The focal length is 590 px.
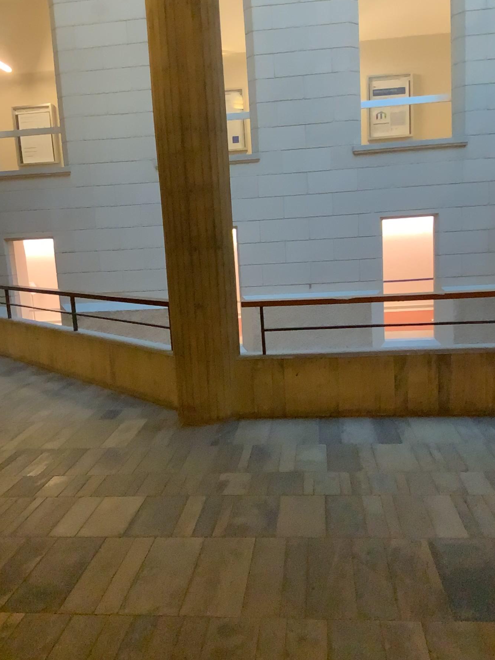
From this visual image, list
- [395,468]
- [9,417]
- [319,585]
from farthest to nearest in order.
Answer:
[9,417] > [395,468] > [319,585]

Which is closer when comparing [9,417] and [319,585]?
[319,585]

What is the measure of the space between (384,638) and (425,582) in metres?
0.39

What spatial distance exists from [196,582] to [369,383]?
95.6 inches

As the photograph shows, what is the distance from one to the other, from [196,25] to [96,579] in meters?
3.65

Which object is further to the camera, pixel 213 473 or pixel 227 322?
pixel 227 322

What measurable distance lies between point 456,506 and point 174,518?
148cm

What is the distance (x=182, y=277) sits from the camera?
4.50 metres

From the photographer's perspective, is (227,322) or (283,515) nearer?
(283,515)

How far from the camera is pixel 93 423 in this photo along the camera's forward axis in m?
4.80

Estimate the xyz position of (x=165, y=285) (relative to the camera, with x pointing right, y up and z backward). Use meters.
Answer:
(-0.63, 0.34, -4.57)

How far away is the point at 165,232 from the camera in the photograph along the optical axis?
4.40 meters

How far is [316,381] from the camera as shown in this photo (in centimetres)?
466

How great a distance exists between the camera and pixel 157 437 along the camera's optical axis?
445 cm

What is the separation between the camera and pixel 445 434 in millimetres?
4147

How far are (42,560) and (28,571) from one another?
0.09 meters

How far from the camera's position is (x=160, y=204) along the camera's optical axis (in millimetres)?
4415

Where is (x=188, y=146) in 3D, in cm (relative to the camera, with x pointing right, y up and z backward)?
(-43, 135, -431)

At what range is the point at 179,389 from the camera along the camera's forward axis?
15.6ft

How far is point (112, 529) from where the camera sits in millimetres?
3104

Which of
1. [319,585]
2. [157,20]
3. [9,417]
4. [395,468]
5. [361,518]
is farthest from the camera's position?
[9,417]

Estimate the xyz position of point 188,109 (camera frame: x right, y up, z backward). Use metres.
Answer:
(-0.43, 1.60, -4.27)

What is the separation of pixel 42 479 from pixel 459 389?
3042 millimetres
